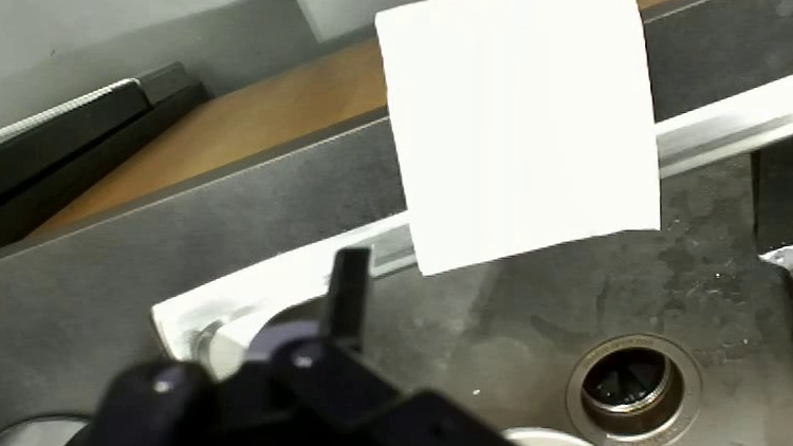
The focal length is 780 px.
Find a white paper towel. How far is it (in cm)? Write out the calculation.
Pixel: (514, 57)
Endpoints: (395, 142), (650, 96)
Apparent size = sqrt((650 - 395)**2 + (142 - 96)**2) = 259 px
Actual size ~ 14.2 cm
Distance from the camera = focal length * actual size / apparent size = 780 * 14.2 / 259 = 42.8 cm
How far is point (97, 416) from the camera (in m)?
0.100
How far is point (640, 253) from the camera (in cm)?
60.4
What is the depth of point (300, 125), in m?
0.645
